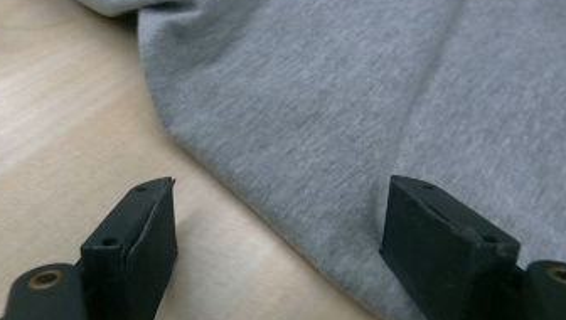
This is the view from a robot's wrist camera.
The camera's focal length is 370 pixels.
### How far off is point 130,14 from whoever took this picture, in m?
Close to 0.160 meters.

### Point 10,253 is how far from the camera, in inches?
Estimated at 3.9 inches.

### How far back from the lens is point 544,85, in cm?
Its depth is about 14.0 centimeters.

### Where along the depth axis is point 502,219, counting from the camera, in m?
0.101 meters.

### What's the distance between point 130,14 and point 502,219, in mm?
~161 millimeters

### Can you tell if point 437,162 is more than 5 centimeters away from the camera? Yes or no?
Yes.

